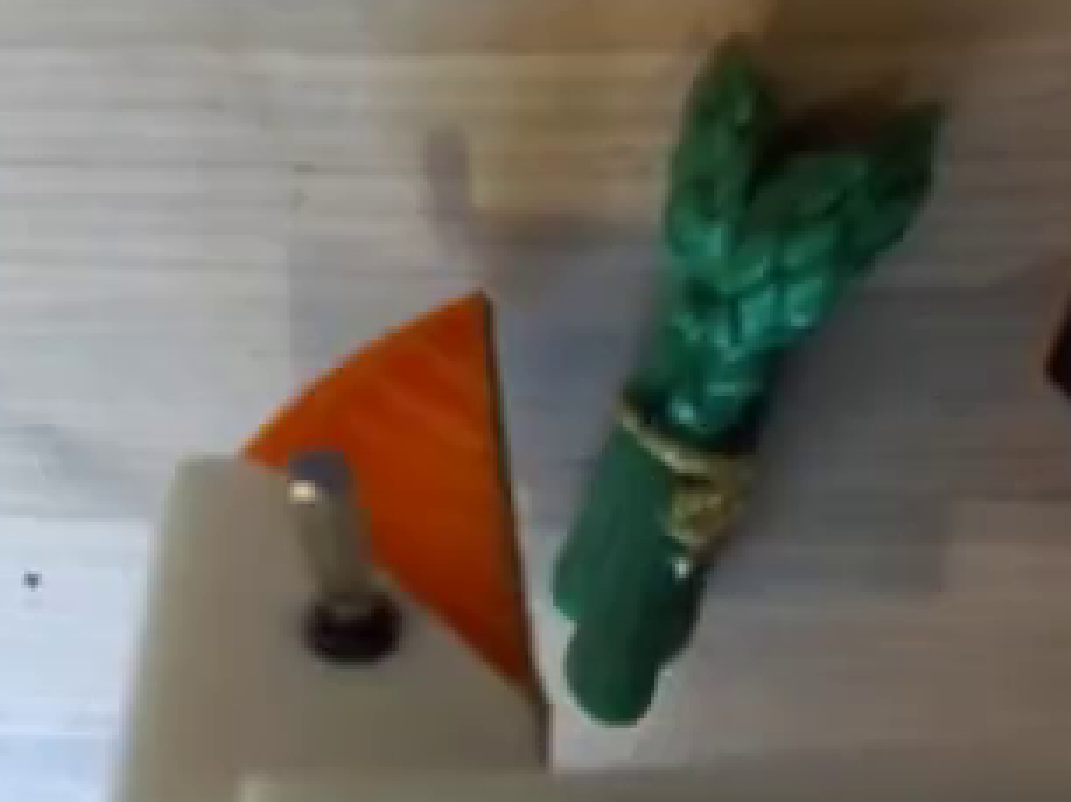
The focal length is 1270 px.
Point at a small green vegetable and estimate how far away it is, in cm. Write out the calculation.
Pixel: (712, 411)
Opposite edges: (618, 724), (815, 121)
Apparent size = √((815 − 618)² + (724 − 121)²) = 634 px
Real size ≈ 9.6 cm
Depth = focal length × real size / apparent size = 1270 × 9.6 / 634 = 19.2 cm
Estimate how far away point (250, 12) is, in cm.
19.3
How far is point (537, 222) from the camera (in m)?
0.199
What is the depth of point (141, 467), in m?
0.222
